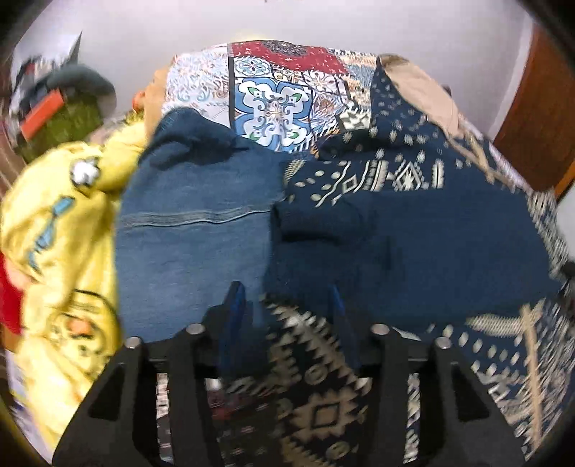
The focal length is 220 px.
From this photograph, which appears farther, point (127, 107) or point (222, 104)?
point (127, 107)

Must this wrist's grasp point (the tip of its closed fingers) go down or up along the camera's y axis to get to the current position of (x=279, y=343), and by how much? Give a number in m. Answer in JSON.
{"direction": "down", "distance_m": 0.032}

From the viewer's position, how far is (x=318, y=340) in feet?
0.389

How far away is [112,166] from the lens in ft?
0.617

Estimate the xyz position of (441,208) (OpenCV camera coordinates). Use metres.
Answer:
(0.134, -0.021, 0.157)

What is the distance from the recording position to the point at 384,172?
19.4 centimetres

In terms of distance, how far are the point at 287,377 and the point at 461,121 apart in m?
0.432

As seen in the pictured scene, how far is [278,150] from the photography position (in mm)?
295

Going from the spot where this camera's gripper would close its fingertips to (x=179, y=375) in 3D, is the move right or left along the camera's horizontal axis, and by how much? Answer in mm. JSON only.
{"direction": "left", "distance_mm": 33}

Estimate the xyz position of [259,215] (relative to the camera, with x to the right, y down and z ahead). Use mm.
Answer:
(-27, -17, 216)

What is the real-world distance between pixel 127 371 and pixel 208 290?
4.42 inches

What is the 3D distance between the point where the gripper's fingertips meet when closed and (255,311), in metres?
0.031

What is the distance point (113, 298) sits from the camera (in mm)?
145

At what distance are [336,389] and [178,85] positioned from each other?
374 millimetres

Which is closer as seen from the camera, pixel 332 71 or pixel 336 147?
pixel 336 147

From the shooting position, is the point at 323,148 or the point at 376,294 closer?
the point at 376,294

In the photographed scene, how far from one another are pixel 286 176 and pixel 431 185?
0.479ft

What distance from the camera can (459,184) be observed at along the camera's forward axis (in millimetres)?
169

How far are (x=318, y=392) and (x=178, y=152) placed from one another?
0.244 m

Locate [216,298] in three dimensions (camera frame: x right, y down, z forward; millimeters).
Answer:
(-55, 50, 158)

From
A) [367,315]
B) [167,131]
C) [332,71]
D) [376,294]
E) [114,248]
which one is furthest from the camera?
[332,71]

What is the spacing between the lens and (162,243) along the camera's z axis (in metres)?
0.171

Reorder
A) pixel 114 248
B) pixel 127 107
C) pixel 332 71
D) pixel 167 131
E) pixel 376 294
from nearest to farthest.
1. pixel 376 294
2. pixel 114 248
3. pixel 167 131
4. pixel 332 71
5. pixel 127 107

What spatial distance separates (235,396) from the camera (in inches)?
4.96

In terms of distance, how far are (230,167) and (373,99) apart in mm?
236

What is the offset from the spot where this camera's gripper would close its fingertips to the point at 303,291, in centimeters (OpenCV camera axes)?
(1.0, 0.1, 0.0)

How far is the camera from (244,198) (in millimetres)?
227
